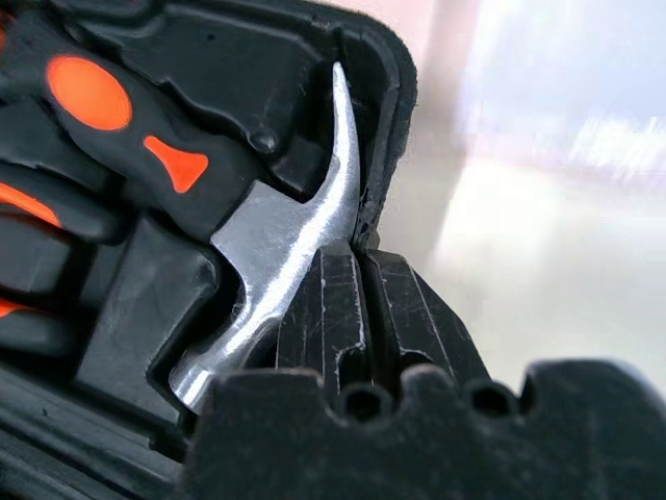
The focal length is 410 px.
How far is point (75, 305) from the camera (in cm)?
13.3
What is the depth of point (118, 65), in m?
0.13
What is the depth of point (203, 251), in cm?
11.7
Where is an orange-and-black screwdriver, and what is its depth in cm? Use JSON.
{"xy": [198, 172], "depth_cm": 12.0}
